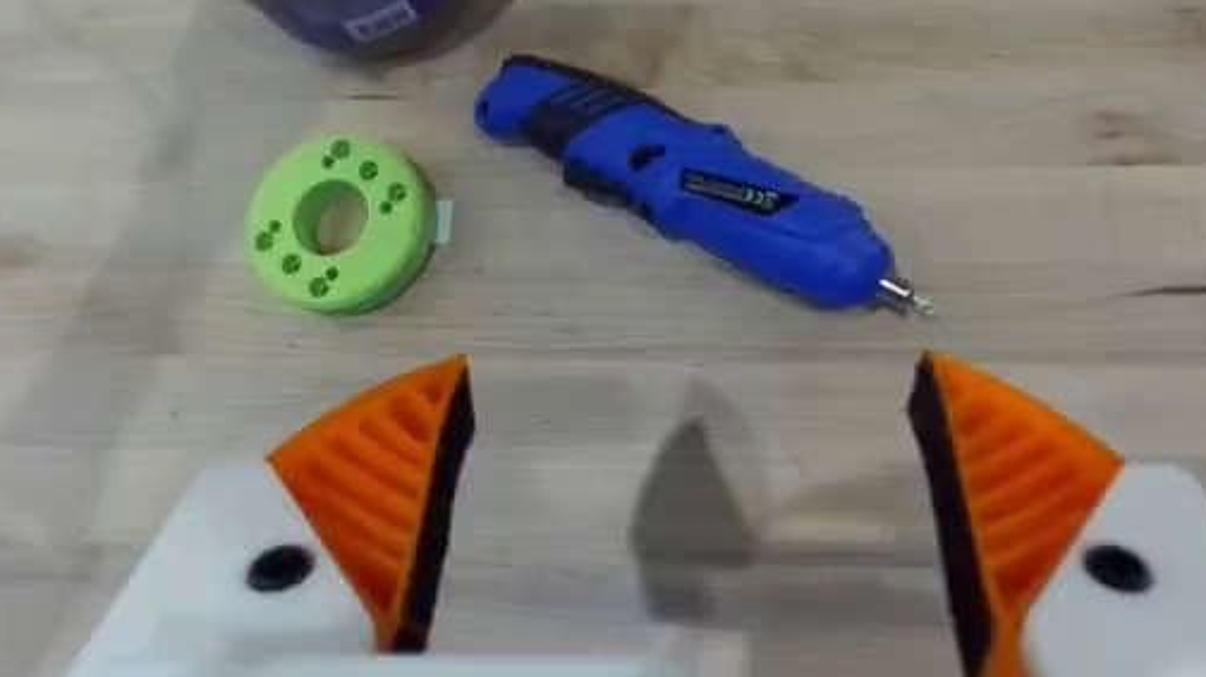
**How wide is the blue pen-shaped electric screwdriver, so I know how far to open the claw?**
47 millimeters wide.

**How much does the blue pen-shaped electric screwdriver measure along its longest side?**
Roughly 213 millimeters at its longest.

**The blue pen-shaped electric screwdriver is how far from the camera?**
I'd say 360 millimeters.

